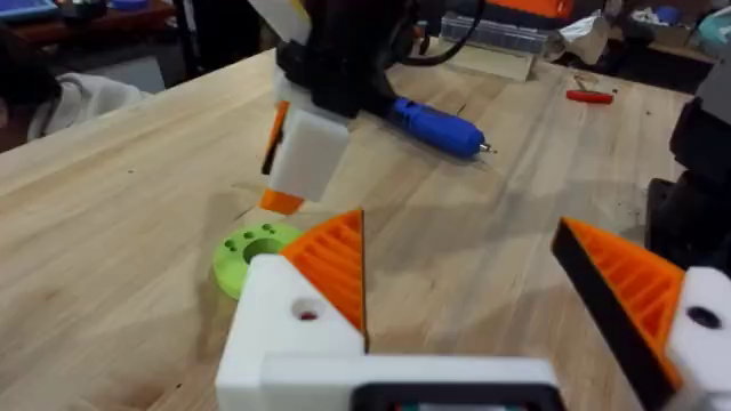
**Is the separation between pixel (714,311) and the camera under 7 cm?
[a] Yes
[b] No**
[b] No

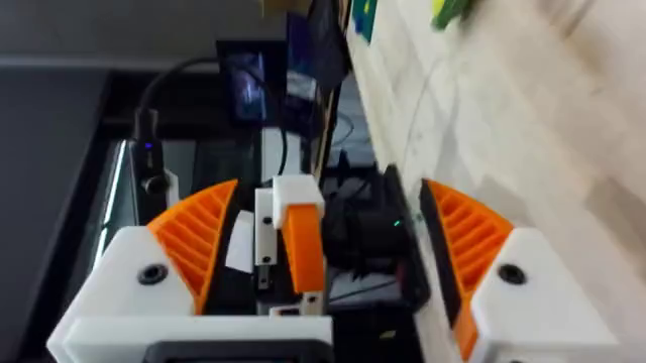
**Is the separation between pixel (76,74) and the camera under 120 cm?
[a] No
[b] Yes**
[a] No

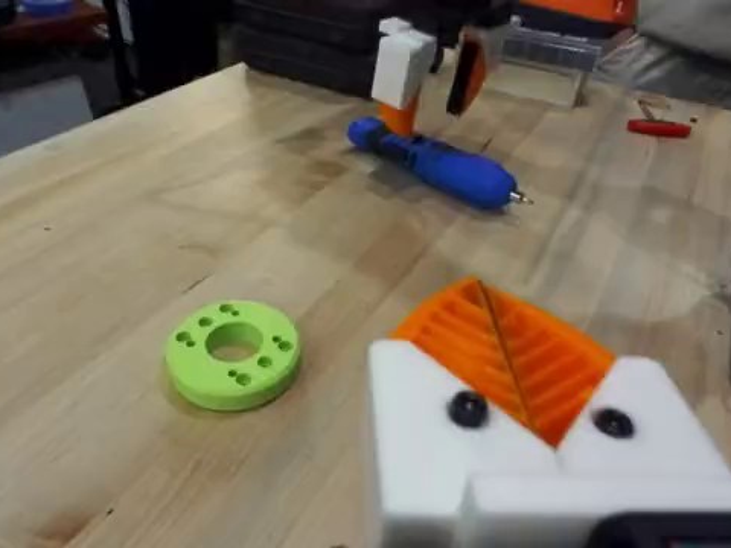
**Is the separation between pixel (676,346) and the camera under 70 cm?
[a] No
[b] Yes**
[b] Yes

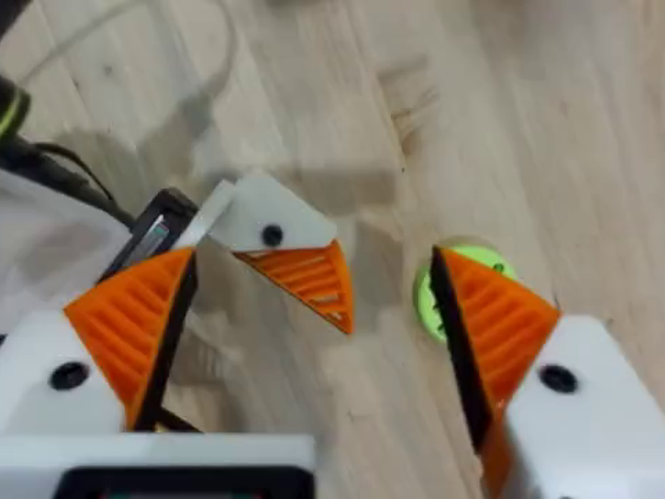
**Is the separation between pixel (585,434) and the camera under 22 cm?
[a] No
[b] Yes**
[b] Yes

